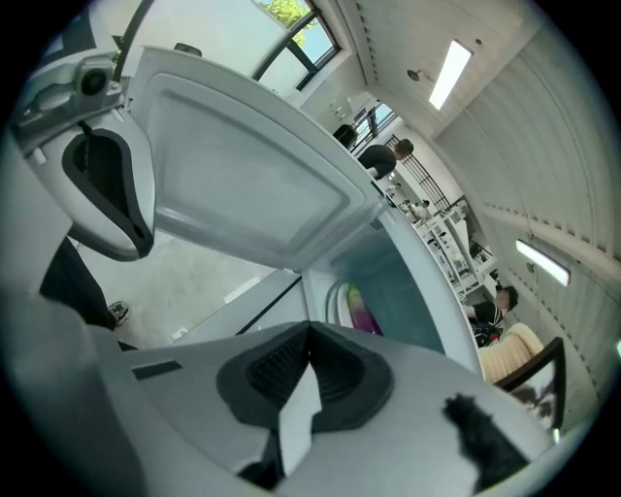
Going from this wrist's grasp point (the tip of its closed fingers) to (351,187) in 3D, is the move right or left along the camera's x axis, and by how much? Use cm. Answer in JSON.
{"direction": "right", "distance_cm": 5.7}

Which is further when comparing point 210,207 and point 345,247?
point 345,247

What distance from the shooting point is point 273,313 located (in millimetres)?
255

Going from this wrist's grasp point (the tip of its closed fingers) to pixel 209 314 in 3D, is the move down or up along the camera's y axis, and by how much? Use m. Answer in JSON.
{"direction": "down", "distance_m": 0.047}

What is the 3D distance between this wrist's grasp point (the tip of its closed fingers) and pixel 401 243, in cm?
15.1

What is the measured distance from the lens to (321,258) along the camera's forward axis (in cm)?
28.4

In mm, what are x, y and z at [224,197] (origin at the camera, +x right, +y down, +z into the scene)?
(-112, -66, 169)

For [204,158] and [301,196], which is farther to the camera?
[301,196]

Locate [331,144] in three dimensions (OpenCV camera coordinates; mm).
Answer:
(20, -106, 129)

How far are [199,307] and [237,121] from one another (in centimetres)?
24.2

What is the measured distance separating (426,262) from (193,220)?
1.024ft

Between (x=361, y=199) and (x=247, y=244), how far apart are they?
19.2cm

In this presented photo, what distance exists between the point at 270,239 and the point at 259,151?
14.0cm

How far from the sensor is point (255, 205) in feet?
0.616

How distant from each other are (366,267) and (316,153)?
13.77 inches

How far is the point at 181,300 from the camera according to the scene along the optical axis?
0.168m

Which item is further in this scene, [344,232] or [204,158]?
[344,232]

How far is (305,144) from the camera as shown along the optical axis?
0.416 ft

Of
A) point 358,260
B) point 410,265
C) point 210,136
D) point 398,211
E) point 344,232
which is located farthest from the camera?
point 358,260

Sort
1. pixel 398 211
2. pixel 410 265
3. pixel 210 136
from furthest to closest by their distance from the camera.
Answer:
pixel 398 211, pixel 410 265, pixel 210 136

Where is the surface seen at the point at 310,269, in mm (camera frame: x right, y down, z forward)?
(-1, 44, 312)

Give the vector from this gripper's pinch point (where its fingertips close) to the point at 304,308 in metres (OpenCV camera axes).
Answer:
(-0.008, 0.075, 0.195)

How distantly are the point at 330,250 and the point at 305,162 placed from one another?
164 millimetres

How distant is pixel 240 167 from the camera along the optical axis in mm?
143

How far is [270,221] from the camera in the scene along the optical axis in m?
0.215

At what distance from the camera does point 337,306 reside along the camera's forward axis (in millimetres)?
291

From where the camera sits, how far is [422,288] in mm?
138
